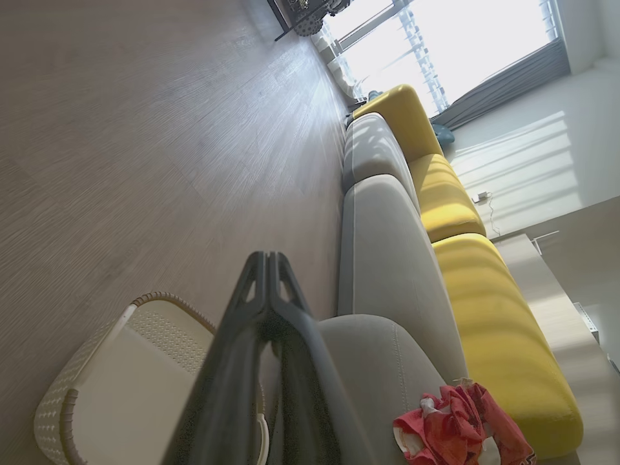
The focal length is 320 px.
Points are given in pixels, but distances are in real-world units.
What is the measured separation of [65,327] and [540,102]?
164.54 inches

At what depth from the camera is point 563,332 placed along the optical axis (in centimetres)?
161.7

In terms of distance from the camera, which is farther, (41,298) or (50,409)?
(41,298)

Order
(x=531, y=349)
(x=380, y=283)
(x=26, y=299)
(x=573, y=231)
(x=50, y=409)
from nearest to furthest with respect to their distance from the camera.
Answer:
1. (x=50, y=409)
2. (x=26, y=299)
3. (x=380, y=283)
4. (x=531, y=349)
5. (x=573, y=231)

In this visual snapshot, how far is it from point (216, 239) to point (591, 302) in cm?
233.6

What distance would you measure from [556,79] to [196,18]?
3851mm

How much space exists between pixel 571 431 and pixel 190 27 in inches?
77.25

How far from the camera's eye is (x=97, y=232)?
1.729ft

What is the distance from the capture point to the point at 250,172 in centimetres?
109.4

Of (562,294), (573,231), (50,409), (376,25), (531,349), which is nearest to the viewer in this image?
(50,409)

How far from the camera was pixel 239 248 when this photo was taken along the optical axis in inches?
34.35

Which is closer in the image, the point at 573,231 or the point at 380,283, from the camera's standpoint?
the point at 380,283

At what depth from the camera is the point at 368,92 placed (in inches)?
141.57

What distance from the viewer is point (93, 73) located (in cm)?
64.2

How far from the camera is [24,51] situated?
515 mm

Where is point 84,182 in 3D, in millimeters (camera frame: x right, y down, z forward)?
(-414, -92, 538)

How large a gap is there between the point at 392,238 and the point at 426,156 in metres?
1.81

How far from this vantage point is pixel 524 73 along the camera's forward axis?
3.40 metres

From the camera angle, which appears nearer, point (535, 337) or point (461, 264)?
point (535, 337)

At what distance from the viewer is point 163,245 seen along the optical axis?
2.115 ft

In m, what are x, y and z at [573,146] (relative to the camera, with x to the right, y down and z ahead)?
(2.060, -0.672, 2.610)

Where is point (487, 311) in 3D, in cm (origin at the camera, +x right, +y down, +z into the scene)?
(79.9, 35.8, 152.4)

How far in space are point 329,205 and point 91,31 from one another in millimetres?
1223
